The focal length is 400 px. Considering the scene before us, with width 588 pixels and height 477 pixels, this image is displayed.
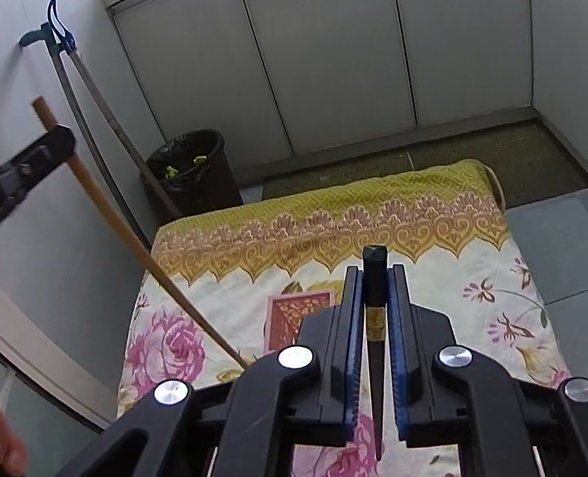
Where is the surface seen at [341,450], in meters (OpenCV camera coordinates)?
(0.041, 0.237, 0.401)

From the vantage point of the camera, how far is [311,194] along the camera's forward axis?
0.700m

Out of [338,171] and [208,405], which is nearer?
[208,405]

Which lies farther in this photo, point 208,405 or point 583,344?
point 583,344

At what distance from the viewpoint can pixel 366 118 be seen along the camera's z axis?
46.40 inches

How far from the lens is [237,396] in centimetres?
7.4

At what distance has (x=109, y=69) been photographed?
3.192 ft

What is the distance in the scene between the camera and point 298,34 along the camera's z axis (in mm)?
1001

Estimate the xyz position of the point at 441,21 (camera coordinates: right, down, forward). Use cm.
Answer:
(39.0, -59.8, 93.9)

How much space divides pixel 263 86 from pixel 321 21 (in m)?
0.257

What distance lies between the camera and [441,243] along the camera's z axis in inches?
21.69

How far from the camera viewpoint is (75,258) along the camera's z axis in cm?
78.5

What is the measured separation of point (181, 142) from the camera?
3.822ft

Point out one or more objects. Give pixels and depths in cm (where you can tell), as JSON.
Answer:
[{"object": "black chopstick", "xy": [375, 272], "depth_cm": 11.7}, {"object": "floral cloth", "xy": [448, 233], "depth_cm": 55.6}, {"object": "pink holder", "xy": [298, 315]}]

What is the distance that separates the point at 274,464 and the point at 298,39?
111.3 cm

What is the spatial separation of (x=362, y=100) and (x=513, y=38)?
505 millimetres

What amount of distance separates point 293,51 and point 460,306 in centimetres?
85.6

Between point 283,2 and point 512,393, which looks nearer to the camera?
point 512,393
